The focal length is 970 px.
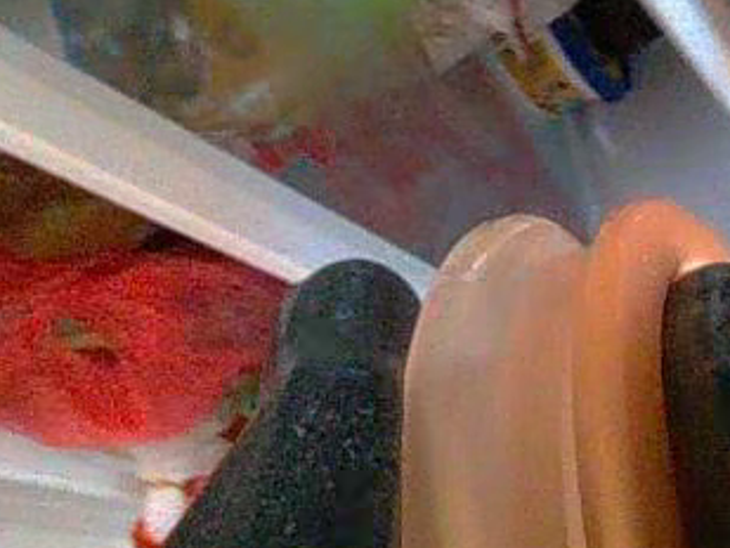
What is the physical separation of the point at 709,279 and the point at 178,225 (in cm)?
25.8

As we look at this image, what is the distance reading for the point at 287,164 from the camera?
0.486m

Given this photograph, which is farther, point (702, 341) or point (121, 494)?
point (121, 494)

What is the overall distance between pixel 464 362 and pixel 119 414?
38.6 cm

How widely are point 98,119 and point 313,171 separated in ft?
0.632

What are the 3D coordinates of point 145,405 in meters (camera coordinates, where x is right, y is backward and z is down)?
(-0.100, -0.458, 0.060)

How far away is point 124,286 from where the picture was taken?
1.460 ft

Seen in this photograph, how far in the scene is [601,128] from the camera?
0.650 metres

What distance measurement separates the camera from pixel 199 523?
0.067 meters

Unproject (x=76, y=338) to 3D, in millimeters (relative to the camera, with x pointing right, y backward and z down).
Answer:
(-127, -445, 29)

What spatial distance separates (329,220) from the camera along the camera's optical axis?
1.224 feet

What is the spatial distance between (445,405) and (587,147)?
59.0 cm

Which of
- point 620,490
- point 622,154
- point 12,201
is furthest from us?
point 622,154

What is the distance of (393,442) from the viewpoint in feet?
0.240

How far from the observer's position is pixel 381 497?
2.65 inches

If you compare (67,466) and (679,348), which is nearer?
(679,348)

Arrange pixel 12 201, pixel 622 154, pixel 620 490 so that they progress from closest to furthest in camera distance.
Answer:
pixel 620 490
pixel 12 201
pixel 622 154

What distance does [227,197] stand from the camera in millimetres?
342

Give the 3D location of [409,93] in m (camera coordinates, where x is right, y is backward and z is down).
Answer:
(0.025, -0.544, -0.101)

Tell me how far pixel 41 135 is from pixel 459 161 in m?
0.324

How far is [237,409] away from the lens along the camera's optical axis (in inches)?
19.20

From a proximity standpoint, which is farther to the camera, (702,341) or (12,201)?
(12,201)

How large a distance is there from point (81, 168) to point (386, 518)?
0.249 meters
